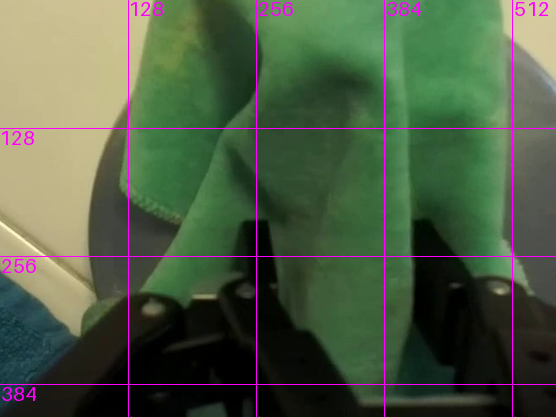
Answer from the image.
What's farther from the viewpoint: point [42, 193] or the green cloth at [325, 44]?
Point [42, 193] is farther.

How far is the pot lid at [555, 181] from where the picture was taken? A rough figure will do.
About 198 mm.

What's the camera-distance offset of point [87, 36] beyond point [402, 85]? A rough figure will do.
I'd say 57 mm.

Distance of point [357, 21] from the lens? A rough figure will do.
Maybe 136 mm.

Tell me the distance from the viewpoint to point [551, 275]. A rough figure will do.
Approximately 207 mm.

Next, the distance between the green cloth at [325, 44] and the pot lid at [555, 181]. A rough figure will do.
The distance is about 101 mm.

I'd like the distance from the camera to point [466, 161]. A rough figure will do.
Roughly 151 mm.

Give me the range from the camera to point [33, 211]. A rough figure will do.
Around 213 mm.

